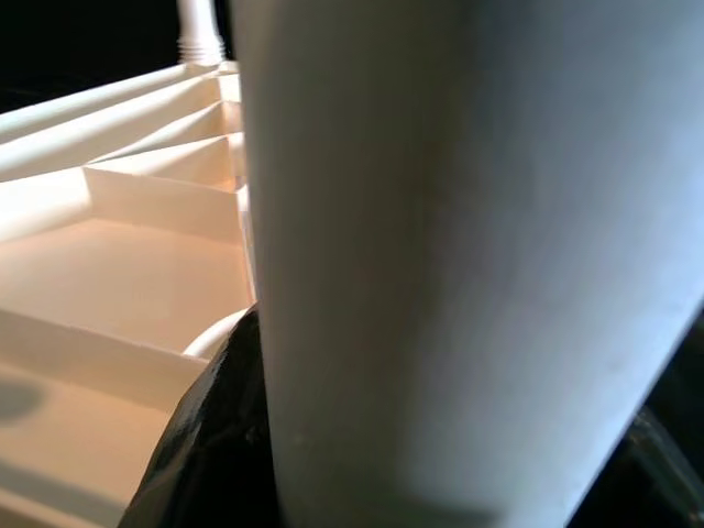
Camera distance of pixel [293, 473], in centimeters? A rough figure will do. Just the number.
6
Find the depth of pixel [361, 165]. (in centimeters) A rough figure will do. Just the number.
5
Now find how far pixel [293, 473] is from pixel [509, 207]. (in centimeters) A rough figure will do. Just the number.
4
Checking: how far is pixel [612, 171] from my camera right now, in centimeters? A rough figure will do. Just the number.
5
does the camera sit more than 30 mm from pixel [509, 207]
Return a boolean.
True
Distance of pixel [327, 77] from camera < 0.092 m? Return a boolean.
True
